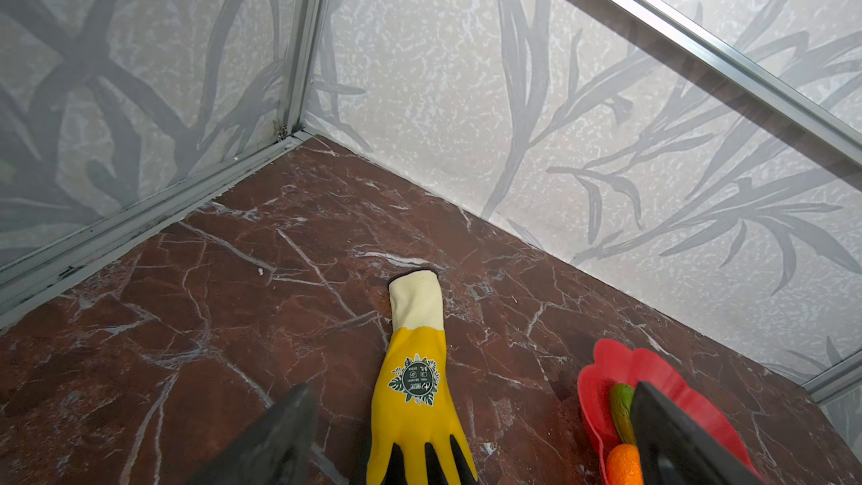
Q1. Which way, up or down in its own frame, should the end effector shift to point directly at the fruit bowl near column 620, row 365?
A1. It's down.

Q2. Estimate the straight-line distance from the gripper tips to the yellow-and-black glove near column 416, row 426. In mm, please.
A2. Around 213 mm to the yellow-and-black glove near column 416, row 426.

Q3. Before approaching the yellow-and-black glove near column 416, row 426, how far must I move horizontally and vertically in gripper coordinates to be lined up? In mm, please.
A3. Go 43 mm left and 178 mm down.

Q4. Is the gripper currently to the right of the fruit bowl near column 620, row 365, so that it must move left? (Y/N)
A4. N

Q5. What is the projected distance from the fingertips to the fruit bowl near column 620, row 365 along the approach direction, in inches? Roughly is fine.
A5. 10 in forward.

